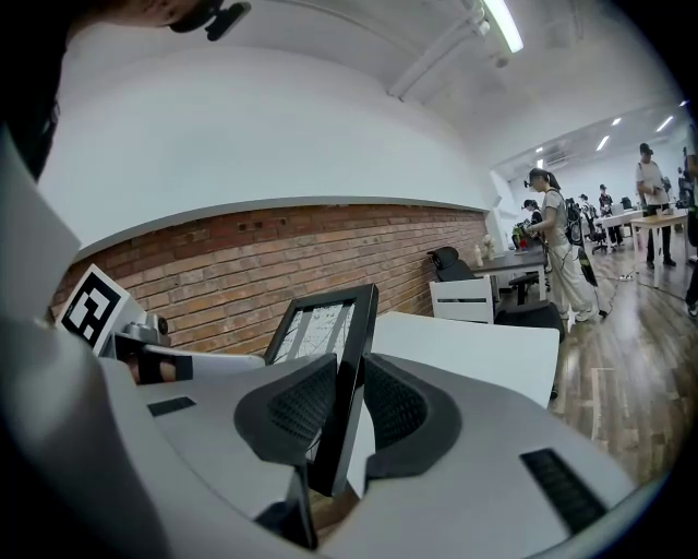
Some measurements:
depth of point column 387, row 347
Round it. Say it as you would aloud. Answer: fifty-seven centimetres
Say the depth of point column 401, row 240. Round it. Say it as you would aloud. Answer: one hundred fifteen centimetres
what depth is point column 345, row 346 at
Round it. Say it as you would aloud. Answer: twelve centimetres
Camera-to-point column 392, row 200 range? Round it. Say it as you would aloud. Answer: one hundred two centimetres
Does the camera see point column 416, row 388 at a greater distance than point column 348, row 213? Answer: no
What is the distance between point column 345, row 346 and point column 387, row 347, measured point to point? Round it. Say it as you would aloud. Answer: fifty-two centimetres
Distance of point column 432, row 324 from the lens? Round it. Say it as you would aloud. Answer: sixty-three centimetres
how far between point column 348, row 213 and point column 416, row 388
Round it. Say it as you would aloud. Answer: ninety-nine centimetres
